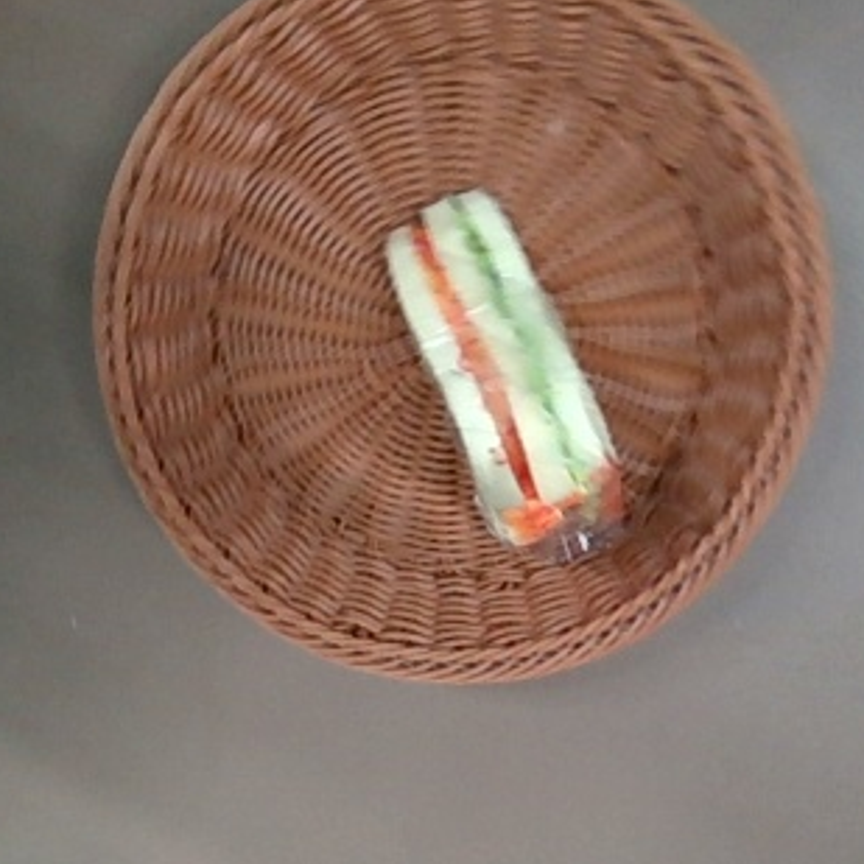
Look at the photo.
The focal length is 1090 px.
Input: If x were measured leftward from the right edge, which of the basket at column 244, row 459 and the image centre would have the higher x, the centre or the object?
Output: the object
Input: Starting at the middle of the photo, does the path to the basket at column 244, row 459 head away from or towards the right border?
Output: away from
